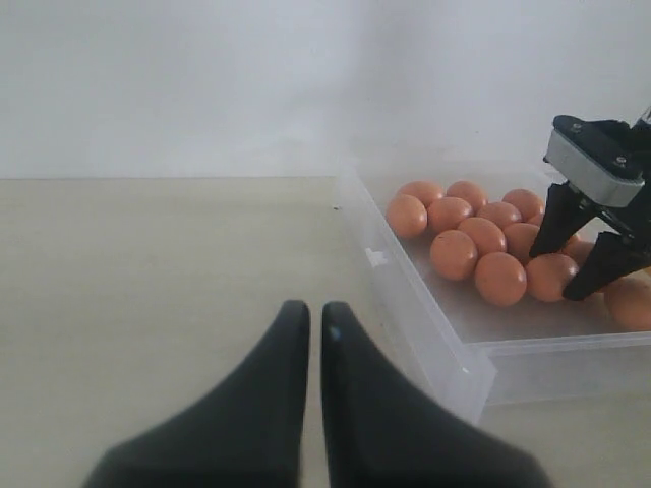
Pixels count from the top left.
Query: Do you have the box in sight? True or false?
Result: true
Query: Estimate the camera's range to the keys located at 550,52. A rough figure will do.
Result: I can't spot any keys.
Query: Please tell me the depth of the spot at pixel 588,434 as seen from the camera. A rough figure will do.
Result: 32cm
